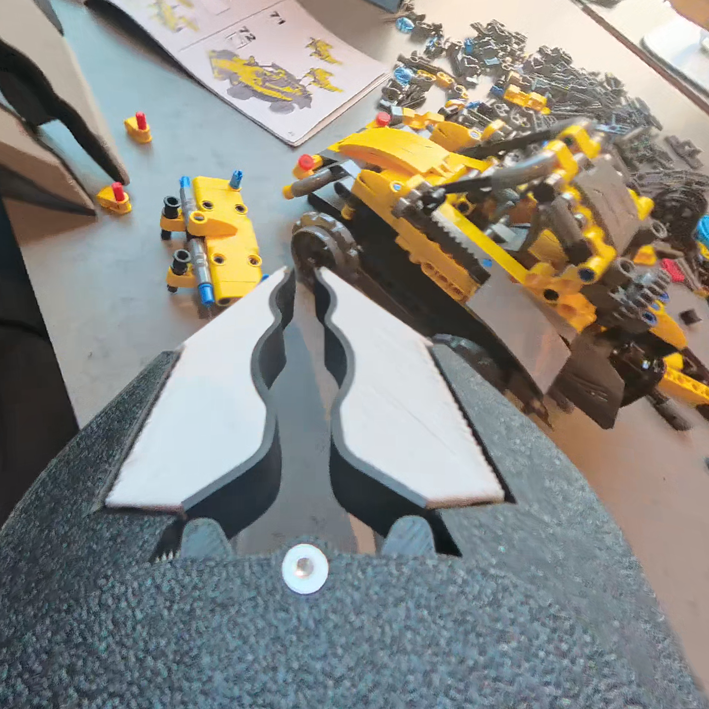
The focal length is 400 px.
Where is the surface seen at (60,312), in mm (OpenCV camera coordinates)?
(-126, -18, 156)

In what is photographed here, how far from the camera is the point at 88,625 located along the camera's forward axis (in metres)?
0.046

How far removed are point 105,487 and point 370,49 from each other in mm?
358

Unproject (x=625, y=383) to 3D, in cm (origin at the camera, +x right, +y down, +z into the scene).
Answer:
(11.5, 1.1, 19.1)

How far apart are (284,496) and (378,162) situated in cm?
15.7

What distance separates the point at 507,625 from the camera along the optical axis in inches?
2.08

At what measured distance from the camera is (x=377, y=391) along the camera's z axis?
87 mm

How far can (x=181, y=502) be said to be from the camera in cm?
6.3

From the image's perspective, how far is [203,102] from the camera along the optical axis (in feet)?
0.736

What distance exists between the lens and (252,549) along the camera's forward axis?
0.150 meters

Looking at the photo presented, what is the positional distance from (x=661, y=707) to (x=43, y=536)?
0.080 metres

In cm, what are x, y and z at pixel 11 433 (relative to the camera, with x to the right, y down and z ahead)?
(-19.5, 4.4, 21.0)

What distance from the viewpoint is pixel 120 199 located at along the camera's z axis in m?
0.174

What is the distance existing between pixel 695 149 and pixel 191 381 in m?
0.454

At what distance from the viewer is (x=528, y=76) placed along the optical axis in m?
0.334

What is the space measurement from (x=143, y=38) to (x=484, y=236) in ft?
0.844

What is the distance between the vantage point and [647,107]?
0.362 m
